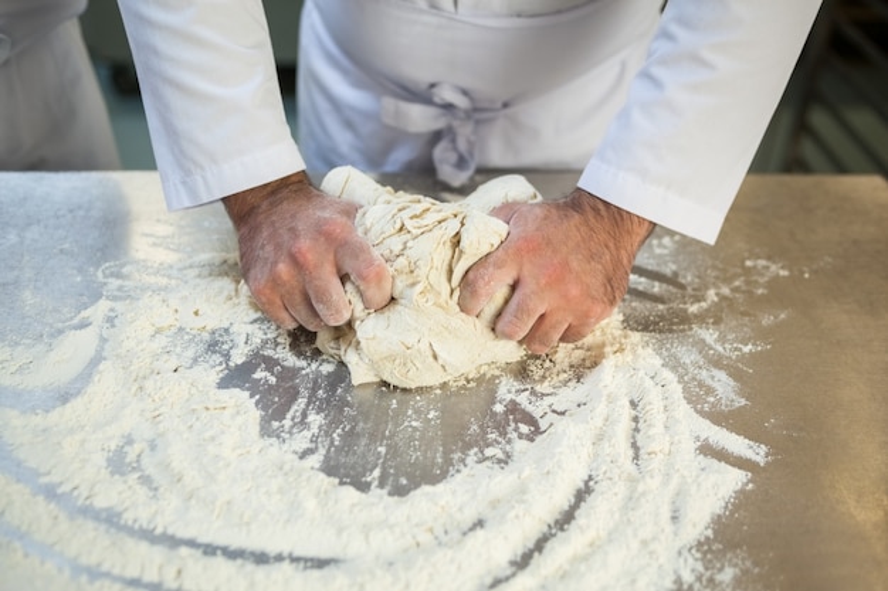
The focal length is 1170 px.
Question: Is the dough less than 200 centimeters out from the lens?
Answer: yes

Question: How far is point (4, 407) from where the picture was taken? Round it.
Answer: 119 centimeters

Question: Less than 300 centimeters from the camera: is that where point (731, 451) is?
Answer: yes

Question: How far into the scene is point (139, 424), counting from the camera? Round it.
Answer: 118 centimeters

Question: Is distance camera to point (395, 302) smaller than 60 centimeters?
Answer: no

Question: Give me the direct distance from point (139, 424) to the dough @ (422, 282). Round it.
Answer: 32 centimeters

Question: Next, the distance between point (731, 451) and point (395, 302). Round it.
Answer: 38 centimeters

